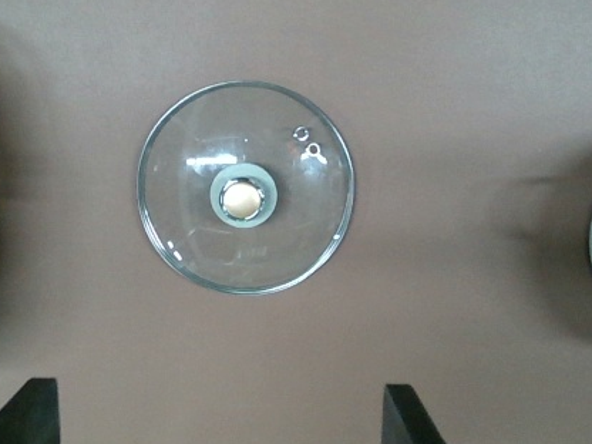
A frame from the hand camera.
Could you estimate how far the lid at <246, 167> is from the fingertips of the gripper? 16.7 in
